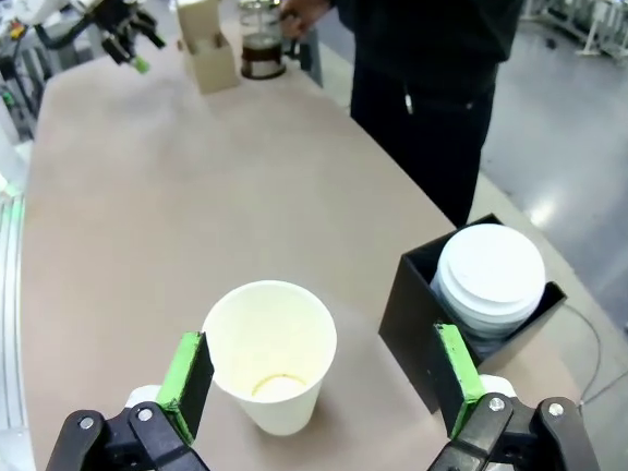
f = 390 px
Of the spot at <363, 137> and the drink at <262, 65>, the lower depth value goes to the spot at <363, 137>.
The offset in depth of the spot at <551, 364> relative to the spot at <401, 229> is -5.3 inches.
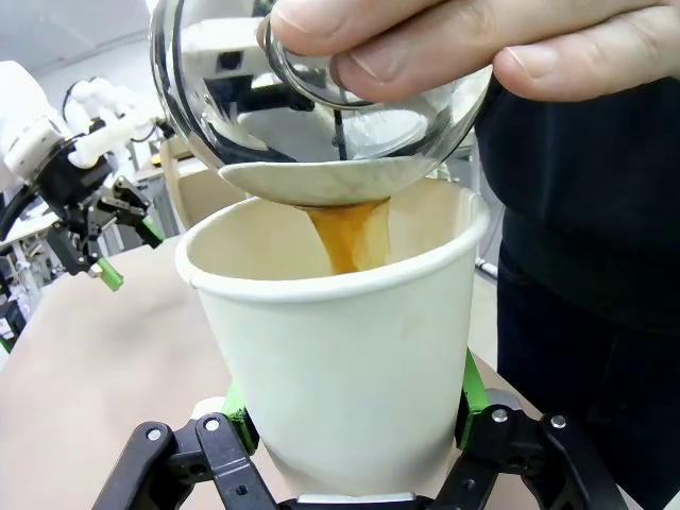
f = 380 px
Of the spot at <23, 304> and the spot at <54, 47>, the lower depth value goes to the spot at <23, 304>.
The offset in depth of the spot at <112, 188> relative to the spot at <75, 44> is -132.8 inches.
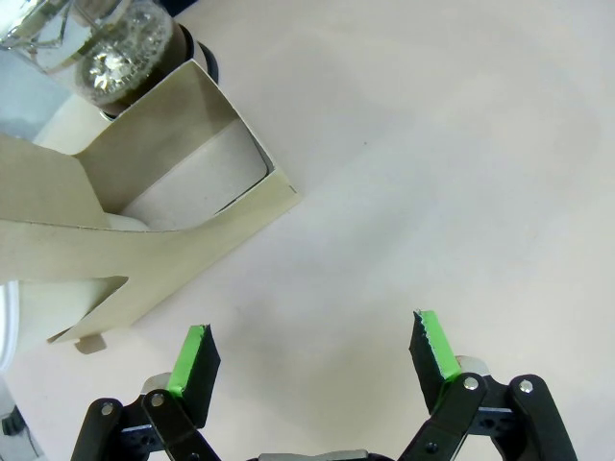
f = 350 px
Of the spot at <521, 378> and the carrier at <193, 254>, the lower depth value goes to the spot at <521, 378>.
